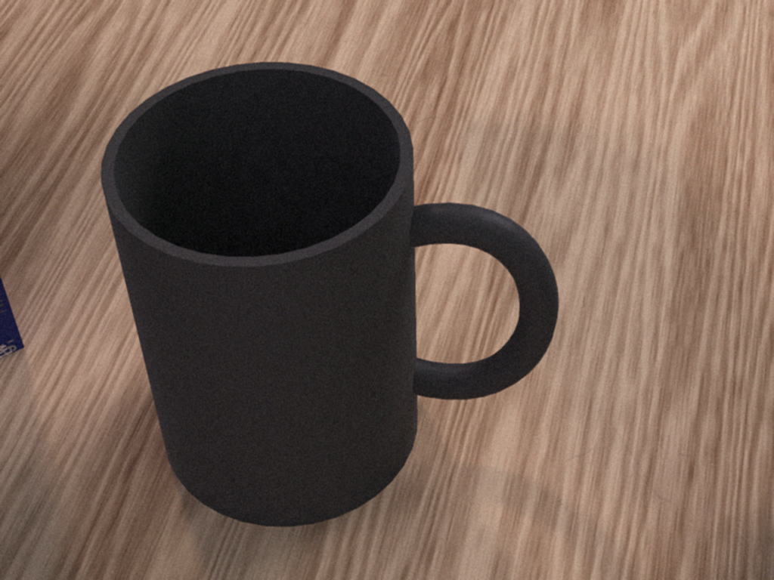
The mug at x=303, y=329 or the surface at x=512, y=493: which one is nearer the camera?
The mug at x=303, y=329

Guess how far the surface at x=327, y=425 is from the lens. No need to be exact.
33 centimeters

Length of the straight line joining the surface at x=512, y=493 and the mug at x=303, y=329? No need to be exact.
9 centimeters

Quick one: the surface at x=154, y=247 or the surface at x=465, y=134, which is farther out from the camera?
The surface at x=465, y=134

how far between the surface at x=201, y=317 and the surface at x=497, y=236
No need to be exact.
7 centimeters

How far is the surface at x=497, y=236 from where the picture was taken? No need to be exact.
32 centimeters

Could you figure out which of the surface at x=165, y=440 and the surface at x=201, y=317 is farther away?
The surface at x=165, y=440

